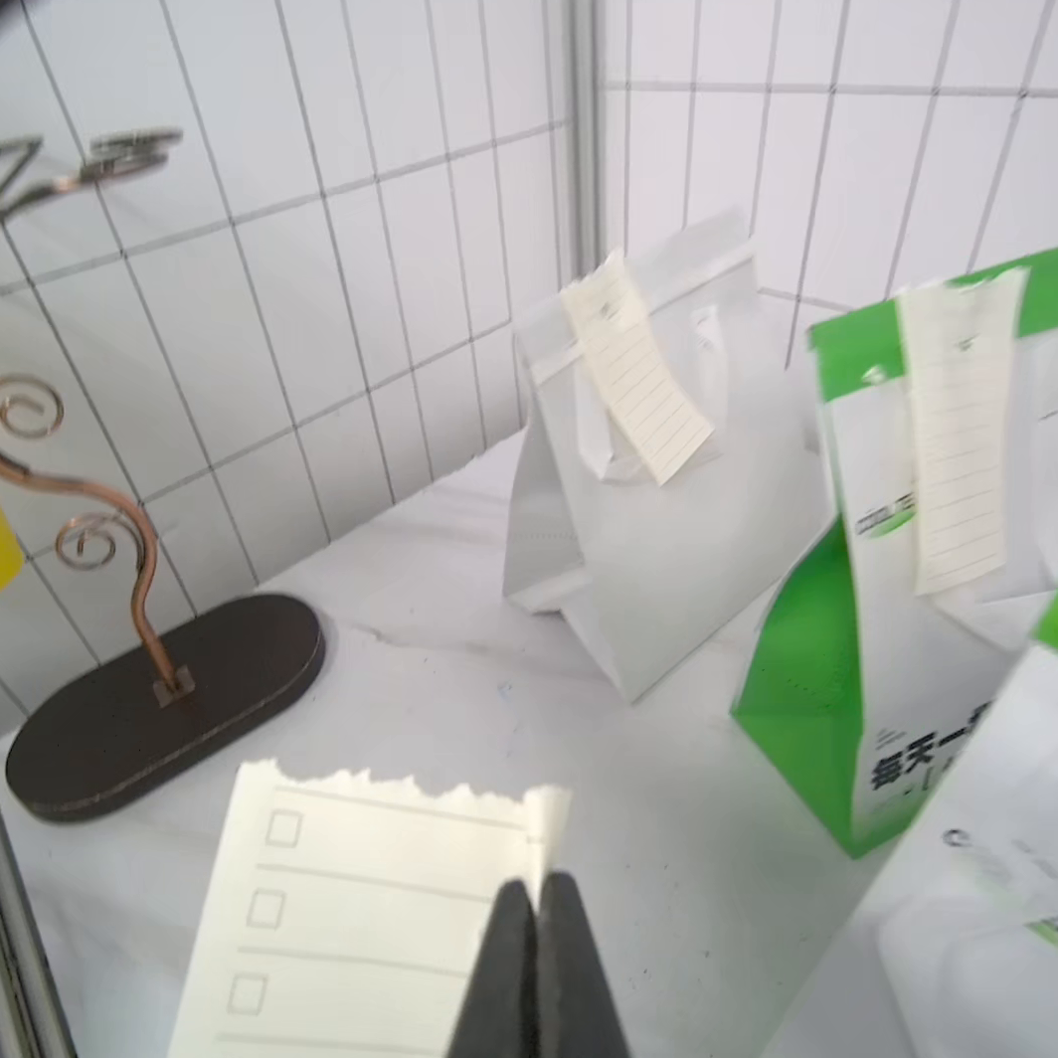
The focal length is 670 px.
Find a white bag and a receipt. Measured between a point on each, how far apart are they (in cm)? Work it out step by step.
White bag: at (630, 554), depth: about 43.4 cm
Receipt: at (955, 322), depth: about 30.0 cm
Difference across the image: about 16.2 cm
Depth difference = 43.4 - 30.0 = 13.4 cm
Total distance = sqrt(difference across the image^2 + depth difference^2) = sqrt(16.2^2 + 13.4^2) = 21.0 cm
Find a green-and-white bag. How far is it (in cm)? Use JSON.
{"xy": [875, 674], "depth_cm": 31.8}
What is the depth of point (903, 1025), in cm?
20.3
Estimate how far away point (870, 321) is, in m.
0.285
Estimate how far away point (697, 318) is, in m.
0.470
